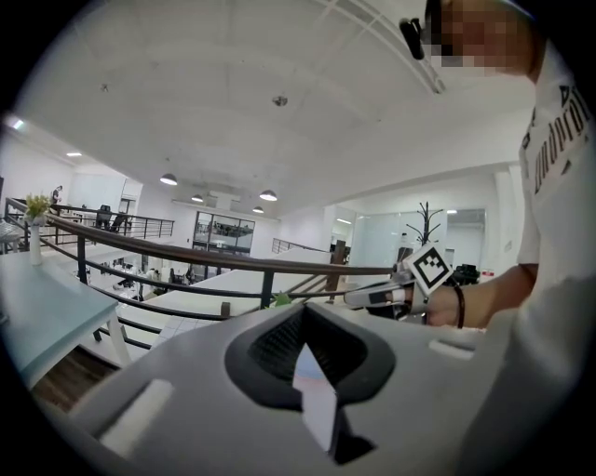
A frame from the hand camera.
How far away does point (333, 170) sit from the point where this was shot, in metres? Around 3.089 metres.
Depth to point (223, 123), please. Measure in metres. Roughly 2.488 metres from the viewpoint.
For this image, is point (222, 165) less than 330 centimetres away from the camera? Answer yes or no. no
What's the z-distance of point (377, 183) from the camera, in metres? Close to 1.957 metres.
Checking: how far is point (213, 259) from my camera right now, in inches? 26.9 inches.
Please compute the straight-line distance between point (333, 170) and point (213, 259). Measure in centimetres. About 319.9 centimetres, straight-line.
